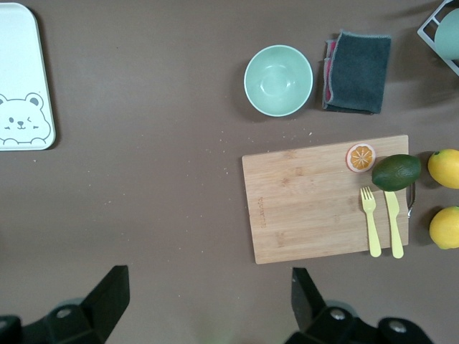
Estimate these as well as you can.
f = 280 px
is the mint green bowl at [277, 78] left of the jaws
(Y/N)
N.
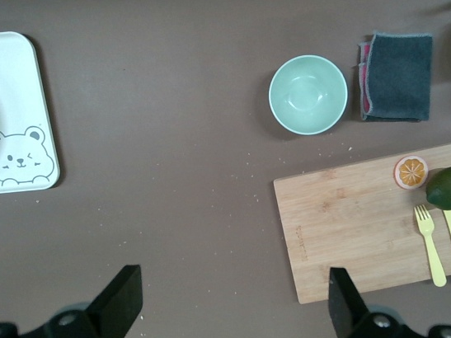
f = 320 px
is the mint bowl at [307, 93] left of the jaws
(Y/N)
N.
